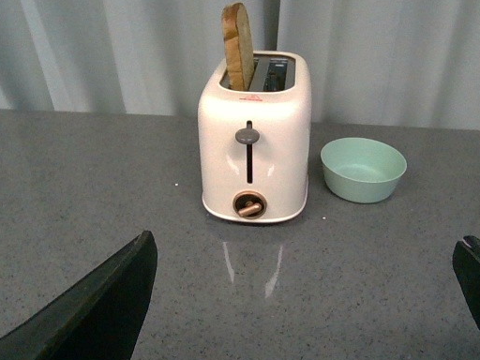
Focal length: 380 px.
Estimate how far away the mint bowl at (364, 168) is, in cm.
52.4
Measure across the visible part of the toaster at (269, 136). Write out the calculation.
True size: about 12.1 cm
Edge pixels: (199, 136), (308, 136)
Apparent size = 308 - 199 = 109 px
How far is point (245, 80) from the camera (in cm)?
44.5
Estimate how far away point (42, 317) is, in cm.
6.8
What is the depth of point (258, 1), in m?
0.601
